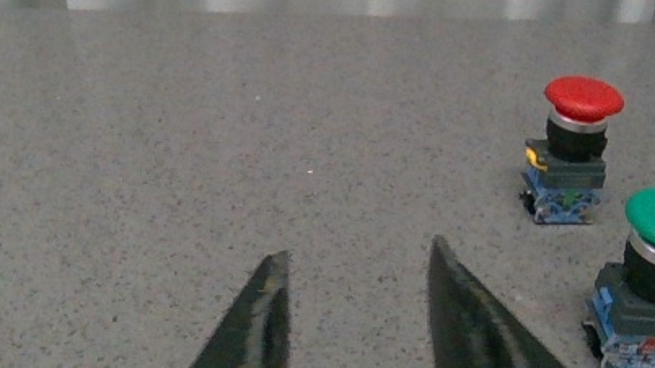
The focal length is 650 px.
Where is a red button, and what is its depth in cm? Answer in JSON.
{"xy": [584, 100], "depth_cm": 32.7}
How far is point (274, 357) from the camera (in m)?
0.076
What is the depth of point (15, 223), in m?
0.356
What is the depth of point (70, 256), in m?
0.332
